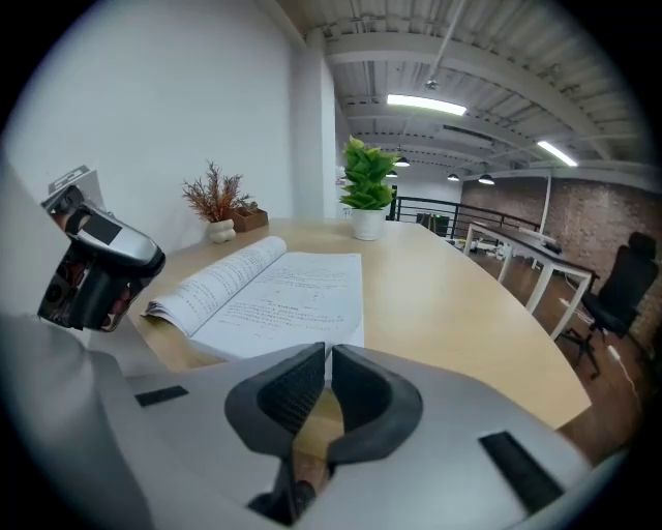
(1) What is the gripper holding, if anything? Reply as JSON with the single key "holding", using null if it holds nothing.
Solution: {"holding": null}
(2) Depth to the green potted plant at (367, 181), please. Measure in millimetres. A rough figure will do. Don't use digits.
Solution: three hundred ninety-five millimetres
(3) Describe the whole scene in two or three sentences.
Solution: A gripper with dark jaws is in front of a light wooden table that holds an open book, a leafy green plant in a white pot and a small vase of reddish-brown dried stems. Behind it is an office-like room with a white wall on the left, a brick wall on the right, and a black chair beside another table. Bright strip lights and hanging lamps are on the white ceiling.
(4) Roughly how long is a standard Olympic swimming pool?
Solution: An Olympic swimming pool is 50 metres long.
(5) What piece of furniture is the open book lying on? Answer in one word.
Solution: Table
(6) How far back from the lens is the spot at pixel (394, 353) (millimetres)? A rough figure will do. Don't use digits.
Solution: one hundred thirty-five millimetres
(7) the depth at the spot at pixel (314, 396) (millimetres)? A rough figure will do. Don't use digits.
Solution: eighty-eight millimetres
